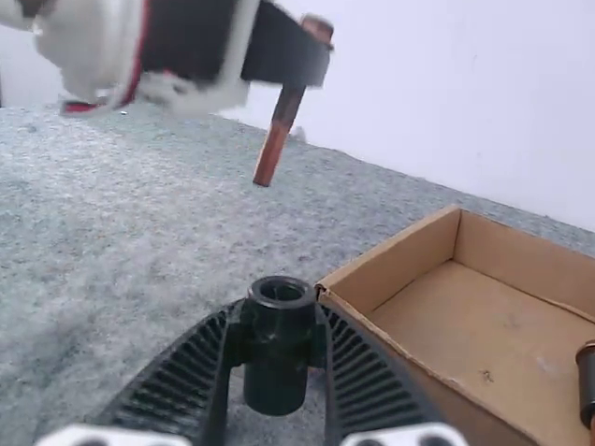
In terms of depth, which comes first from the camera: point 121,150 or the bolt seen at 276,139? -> The bolt seen at 276,139 is closest.
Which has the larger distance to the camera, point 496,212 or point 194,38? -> That would be point 496,212.
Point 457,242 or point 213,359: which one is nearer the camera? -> Point 213,359, by the look of it.
